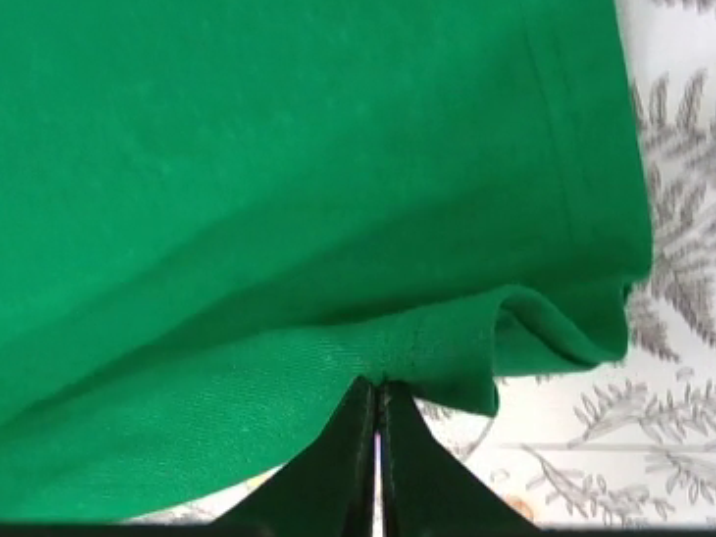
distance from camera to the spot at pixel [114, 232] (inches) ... 9.3
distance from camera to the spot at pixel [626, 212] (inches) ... 7.4
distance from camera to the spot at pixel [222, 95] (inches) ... 8.1
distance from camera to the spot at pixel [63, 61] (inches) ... 8.4
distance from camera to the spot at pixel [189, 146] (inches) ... 8.5
